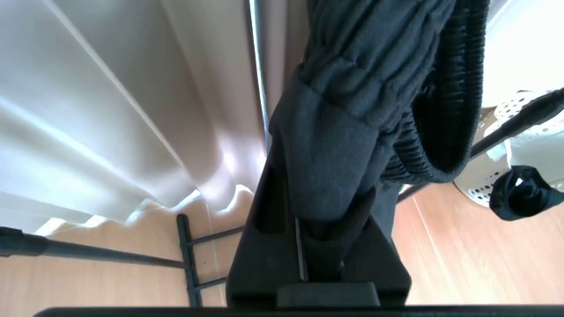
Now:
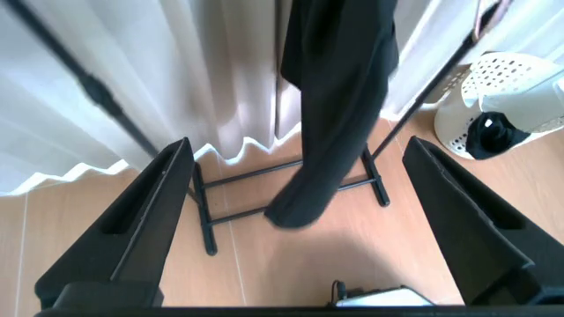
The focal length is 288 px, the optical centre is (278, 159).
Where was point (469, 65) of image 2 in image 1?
[494, 108]
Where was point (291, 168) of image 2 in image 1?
hidden
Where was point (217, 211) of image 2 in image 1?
[205, 272]
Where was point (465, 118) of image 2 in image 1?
[489, 171]
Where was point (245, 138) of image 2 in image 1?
[237, 186]
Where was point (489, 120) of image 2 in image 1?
[519, 178]
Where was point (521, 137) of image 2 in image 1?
[559, 198]
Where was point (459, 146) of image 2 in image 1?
[480, 196]
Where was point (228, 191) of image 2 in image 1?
[219, 248]
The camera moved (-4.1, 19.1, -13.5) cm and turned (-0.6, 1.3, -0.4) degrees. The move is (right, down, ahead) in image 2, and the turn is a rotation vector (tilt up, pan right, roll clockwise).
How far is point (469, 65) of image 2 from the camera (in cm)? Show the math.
Same point in image 1: (494, 108)
Lens distortion: small
With the camera's turn undone = (494, 108) rotated by (0.6, -1.3, 0.4) degrees = (485, 107)
Parallax in y = 107 - 65 = 42 px
Pixels from centre = 107 - 159 = -52 px
Depth = (focal length * move down - pixels from centre * move ahead) / parallax = (288 * 19.1 - (-52) * (-13.5)) / 42 = (5500.8 - 702) / 42 = 4798.8 / 42 = 114.3 cm
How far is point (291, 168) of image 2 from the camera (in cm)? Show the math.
Same point in image 1: hidden, so can't triangulate
Depth ~ 128.5 cm
